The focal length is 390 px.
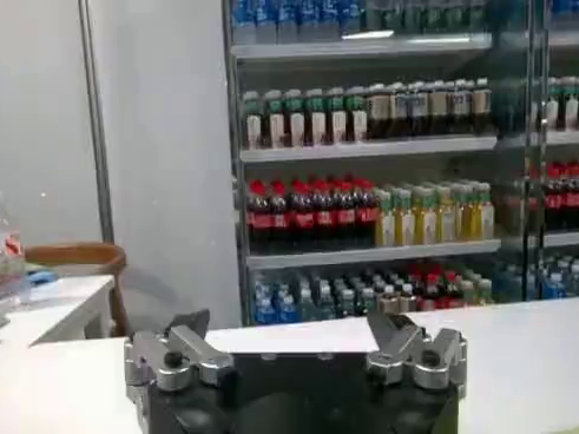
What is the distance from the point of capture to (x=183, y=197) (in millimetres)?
1806

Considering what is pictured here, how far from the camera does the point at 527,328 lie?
541 millimetres

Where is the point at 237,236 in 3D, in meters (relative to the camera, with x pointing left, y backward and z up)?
(0.161, -1.187, -0.060)

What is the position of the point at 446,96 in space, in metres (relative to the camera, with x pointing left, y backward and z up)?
(-0.532, -1.359, 0.412)

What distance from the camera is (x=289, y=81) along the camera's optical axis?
1509 mm

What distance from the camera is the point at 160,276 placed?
1840 millimetres

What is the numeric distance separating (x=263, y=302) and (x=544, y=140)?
1046 mm

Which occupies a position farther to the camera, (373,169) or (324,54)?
(373,169)

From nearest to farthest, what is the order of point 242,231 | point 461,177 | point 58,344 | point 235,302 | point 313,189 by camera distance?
point 58,344, point 242,231, point 313,189, point 461,177, point 235,302

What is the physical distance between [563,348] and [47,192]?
76.77 inches

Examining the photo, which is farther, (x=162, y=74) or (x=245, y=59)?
(x=162, y=74)

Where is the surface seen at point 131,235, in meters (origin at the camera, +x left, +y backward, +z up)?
(0.753, -1.806, -0.087)

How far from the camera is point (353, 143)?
4.398ft

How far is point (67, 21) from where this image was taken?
1686mm

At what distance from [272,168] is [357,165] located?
14.24 inches

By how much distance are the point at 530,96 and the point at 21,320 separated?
4.793 feet

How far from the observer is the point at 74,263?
150.1 centimetres

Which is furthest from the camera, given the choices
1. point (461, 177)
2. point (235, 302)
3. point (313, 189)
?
point (235, 302)

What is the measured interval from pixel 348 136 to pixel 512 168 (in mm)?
551

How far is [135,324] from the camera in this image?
185.5 centimetres

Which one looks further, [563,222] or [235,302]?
[235,302]

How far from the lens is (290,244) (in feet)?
4.417

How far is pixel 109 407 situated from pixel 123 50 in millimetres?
1726
